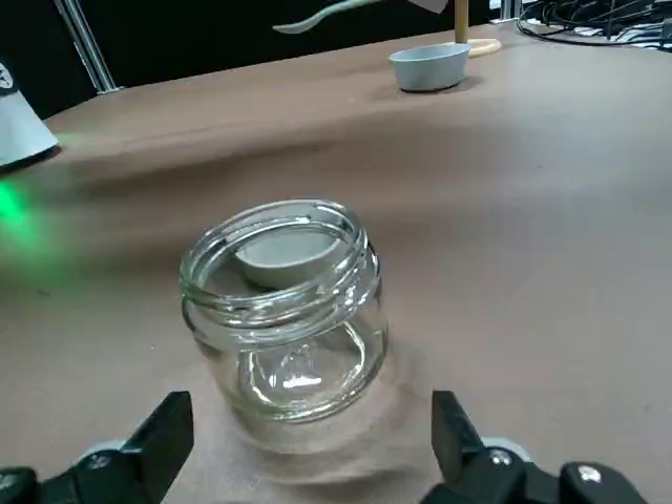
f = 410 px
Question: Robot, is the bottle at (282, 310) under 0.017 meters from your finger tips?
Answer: no

